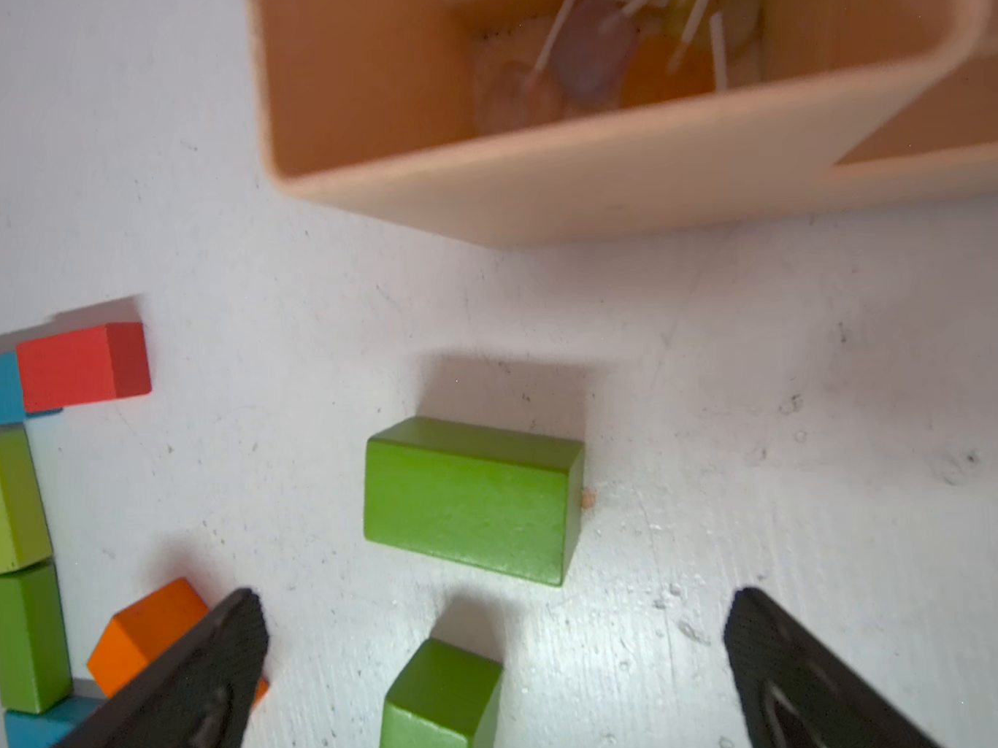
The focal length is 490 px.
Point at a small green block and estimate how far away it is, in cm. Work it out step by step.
Position in the image: (25, 633)
Opposite edges: (18, 571), (39, 713)
Apparent size = √((39 - 18)² + (713 - 571)²) = 144 px
Actual size ≈ 6.3 cm
Depth = focal length × actual size / apparent size = 490 × 6.3 / 144 = 21.4 cm
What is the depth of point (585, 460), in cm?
15.5
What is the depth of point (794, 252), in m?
0.133
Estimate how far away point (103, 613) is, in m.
0.233
